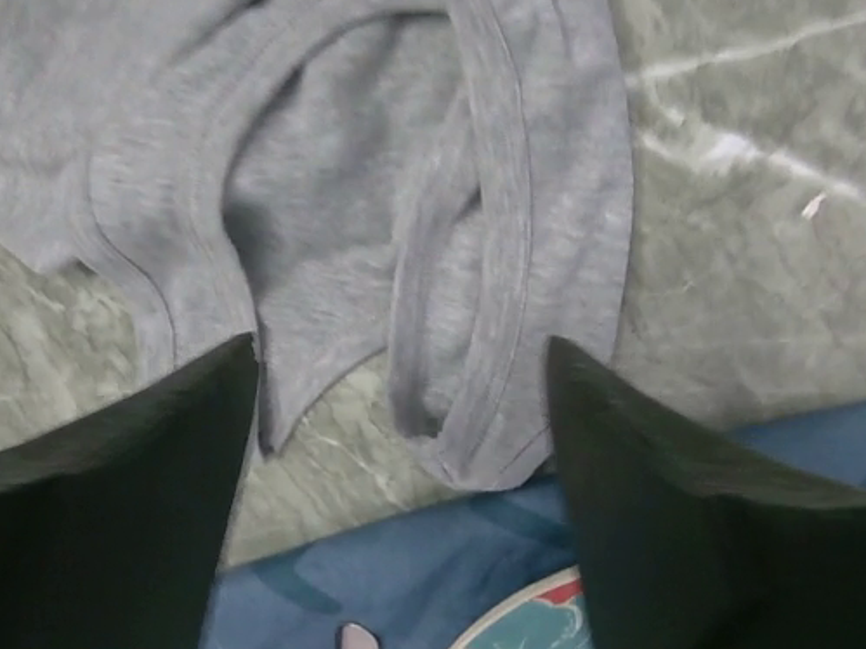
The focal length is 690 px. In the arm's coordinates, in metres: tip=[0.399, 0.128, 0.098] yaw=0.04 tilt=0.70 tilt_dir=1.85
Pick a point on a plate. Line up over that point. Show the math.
Plate: pixel (531, 644)
Where the gripper would land: (458, 276)
Error right in the image ~ 0.029 m
Error up in the image ~ -0.123 m
Image right, in the arm's axes = (cos(yaw), sin(yaw)) = (cos(0.04), sin(0.04)) = (0.999, 0.040)
Image up, in the arm's axes = (-sin(yaw), cos(yaw)) = (-0.040, 0.999)
Move = error right * image right + error up * image up = 0.029 * (0.999, 0.040) + (-0.123) * (-0.040, 0.999) = (0.034, -0.122) m
Goal = tip + move = (0.399, 0.128) + (0.034, -0.122) = (0.433, 0.006) m
Distance to move = sqrt(0.034**2 + (-0.122)**2) = 0.127 m
Lined up before the move (within 0.02 m)? 0.127 >= 0.02, so no
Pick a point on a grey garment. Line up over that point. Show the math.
Grey garment: pixel (302, 94)
Where the gripper would land: (458, 276)
Error right in the image ~ -0.046 m
Error up in the image ~ 0.059 m
Image right, in the arm's axes = (cos(yaw), sin(yaw)) = (cos(0.04), sin(0.04)) = (0.999, 0.040)
Image up, in the arm's axes = (-sin(yaw), cos(yaw)) = (-0.040, 0.999)
Move = error right * image right + error up * image up = -0.046 * (0.999, 0.040) + 0.059 * (-0.040, 0.999) = (-0.048, 0.057) m
Goal = tip + move = (0.399, 0.128) + (-0.048, 0.057) = (0.351, 0.185) m
Distance to move = sqrt((-0.048)**2 + 0.057**2) = 0.075 m
Lined up before the move (within 0.02 m)? 0.075 >= 0.02, so no
